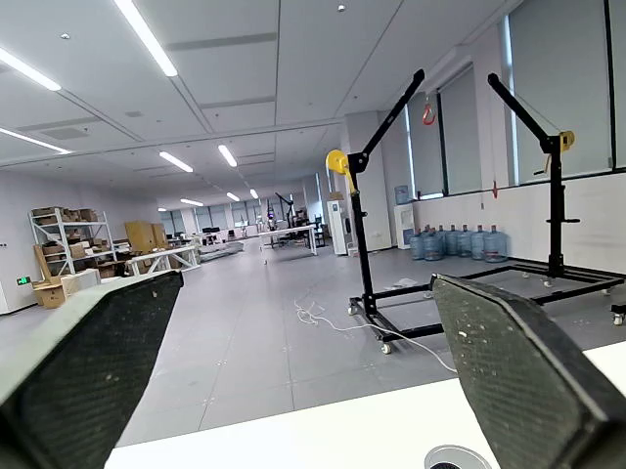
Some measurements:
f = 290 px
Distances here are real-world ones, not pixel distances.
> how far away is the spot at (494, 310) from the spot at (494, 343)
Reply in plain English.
The distance is about 0.7 centimeters.
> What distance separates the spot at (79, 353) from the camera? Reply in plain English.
It's 5.5 centimeters away.
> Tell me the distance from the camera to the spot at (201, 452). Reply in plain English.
About 34.3 centimeters.
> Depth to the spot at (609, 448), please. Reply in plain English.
Close to 4.0 centimeters.
